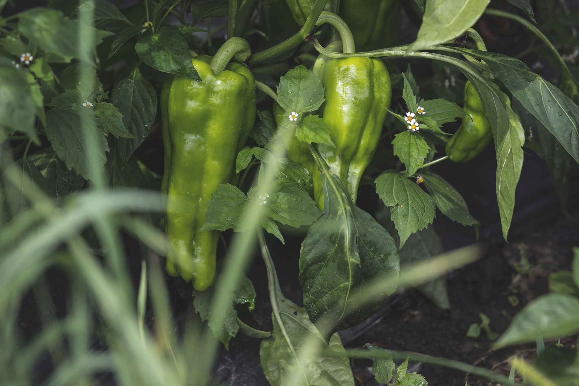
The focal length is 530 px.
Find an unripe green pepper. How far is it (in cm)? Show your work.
Position in the image: (202, 152)
Edges: (183, 277), (228, 39)
Size in the image = √((228 - 183)² + (277 - 39)²) = 242 px
Physical size ≈ 15.3 cm
Distance = focal length × physical size / size in the image = 530 × 15.3 / 242 = 33.5 cm
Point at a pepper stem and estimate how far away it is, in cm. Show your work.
Position in the image: (340, 30)
Edges: (323, 12), (355, 51)
Size in the image = √((355 - 323)² + (51 - 12)²) = 50 px
Physical size ≈ 3.2 cm
Distance = focal length × physical size / size in the image = 530 × 3.2 / 50 = 33.9 cm
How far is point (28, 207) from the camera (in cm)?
30.7
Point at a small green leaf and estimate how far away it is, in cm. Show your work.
Position in the image: (405, 203)
Edges: (384, 171), (421, 228)
Size in the image = √((421 - 384)² + (228 - 171)²) = 68 px
Physical size ≈ 4.2 cm
Distance = focal length × physical size / size in the image = 530 × 4.2 / 68 = 32.7 cm
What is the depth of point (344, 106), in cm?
32.2
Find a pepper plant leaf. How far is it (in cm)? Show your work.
Position in the image: (342, 258)
Edges: (318, 152), (342, 328)
Size in the image = √((342 - 318)² + (328 - 152)²) = 178 px
Physical size ≈ 10.8 cm
Distance = focal length × physical size / size in the image = 530 × 10.8 / 178 = 32.2 cm
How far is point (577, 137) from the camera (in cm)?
31.0
